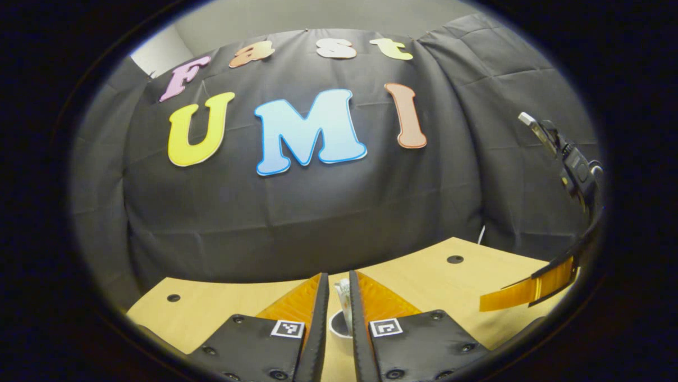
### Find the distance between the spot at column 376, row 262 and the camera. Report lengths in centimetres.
71.0 cm

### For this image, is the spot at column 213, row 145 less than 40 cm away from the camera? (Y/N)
N

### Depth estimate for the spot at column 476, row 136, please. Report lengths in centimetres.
76.5 cm

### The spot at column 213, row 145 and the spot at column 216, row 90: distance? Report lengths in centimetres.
43.1 cm

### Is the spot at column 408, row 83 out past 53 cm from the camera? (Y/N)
Y

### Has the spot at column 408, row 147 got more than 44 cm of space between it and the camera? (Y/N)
Y

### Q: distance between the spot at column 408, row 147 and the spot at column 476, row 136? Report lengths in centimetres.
50.8 cm

